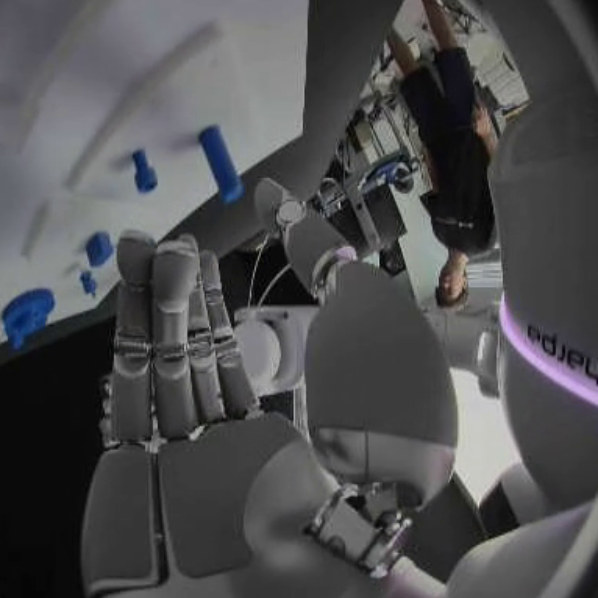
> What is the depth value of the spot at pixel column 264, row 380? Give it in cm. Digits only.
29.5
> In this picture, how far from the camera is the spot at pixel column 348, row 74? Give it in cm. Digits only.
15.2
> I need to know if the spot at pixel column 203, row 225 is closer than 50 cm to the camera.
Yes
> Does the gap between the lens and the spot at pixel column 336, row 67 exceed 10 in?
No
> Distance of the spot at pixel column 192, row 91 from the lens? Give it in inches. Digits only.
3.3
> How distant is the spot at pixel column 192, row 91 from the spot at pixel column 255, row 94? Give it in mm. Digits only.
51
